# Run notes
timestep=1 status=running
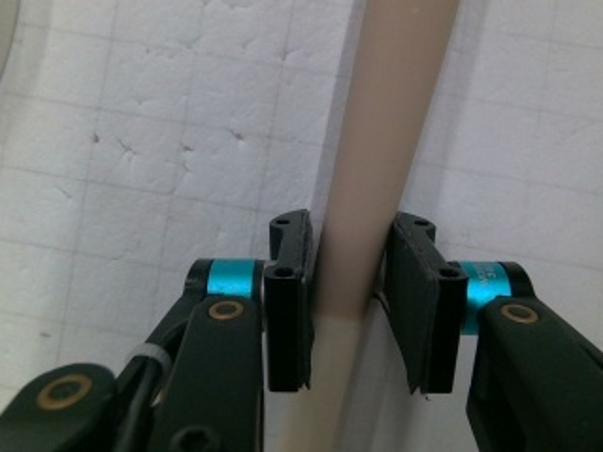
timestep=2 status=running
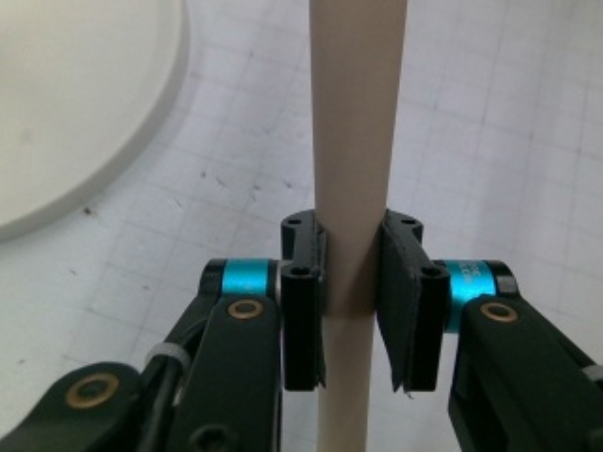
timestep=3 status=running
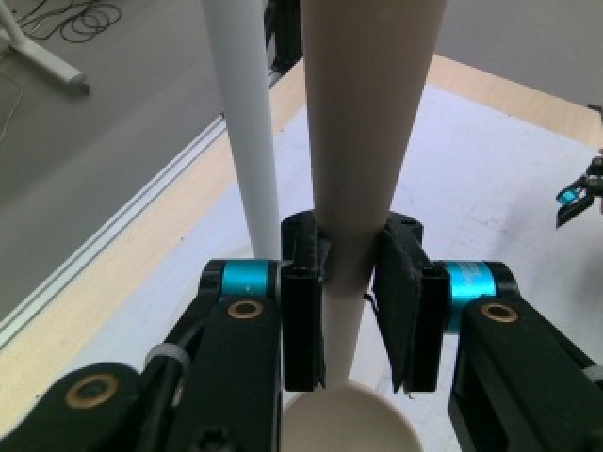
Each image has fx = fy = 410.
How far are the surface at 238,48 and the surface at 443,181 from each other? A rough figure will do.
Roughly 42 cm.
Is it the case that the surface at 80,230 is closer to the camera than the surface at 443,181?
No.
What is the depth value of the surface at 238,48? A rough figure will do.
Roughly 13 cm.
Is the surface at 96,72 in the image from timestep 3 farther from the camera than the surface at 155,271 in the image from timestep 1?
Yes.
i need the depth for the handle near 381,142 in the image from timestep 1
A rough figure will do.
Roughly 8 cm.
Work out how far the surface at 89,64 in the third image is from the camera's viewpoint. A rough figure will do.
Roughly 161 cm.
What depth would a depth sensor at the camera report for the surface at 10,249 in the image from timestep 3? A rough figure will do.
Roughly 118 cm.
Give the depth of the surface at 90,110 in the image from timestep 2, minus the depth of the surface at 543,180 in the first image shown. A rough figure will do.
7 cm.
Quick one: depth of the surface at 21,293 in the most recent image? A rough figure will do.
Roughly 112 cm.
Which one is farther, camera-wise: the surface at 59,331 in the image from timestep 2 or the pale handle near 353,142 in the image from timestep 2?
The surface at 59,331 in the image from timestep 2.
